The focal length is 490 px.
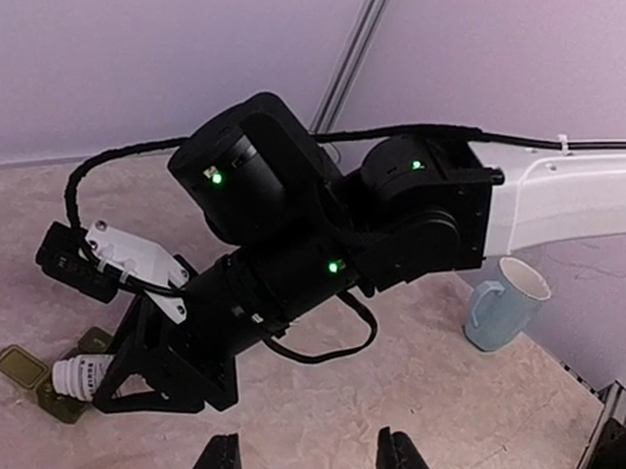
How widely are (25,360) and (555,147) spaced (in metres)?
0.410

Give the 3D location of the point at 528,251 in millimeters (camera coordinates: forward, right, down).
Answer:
(766, 357, 31)

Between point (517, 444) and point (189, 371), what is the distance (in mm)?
414

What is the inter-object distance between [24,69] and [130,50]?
15.0 centimetres

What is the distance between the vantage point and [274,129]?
0.234m

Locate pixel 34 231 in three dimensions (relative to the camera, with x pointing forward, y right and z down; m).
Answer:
(0.481, -0.304, -0.001)

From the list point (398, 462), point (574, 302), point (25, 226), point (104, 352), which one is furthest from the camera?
point (574, 302)

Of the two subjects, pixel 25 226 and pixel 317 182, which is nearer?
pixel 317 182

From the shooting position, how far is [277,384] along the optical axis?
46.0 centimetres

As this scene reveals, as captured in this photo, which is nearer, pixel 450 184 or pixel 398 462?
pixel 398 462

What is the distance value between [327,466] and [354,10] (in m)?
0.765

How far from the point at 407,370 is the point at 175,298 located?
341mm

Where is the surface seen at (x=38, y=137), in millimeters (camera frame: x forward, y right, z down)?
(587, -370, -128)

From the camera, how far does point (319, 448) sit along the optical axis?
16.33 inches

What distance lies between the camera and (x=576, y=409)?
592 millimetres

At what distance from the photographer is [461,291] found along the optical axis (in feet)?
2.406

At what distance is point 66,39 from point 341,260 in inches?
19.27

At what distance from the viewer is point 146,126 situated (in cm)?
70.6

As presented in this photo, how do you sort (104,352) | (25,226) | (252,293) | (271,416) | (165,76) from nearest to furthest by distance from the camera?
(252,293), (104,352), (271,416), (25,226), (165,76)

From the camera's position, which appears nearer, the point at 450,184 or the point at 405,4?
the point at 450,184

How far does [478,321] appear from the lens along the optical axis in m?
0.611

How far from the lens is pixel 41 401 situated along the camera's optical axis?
32.7 centimetres

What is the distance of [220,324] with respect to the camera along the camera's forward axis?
0.940 ft
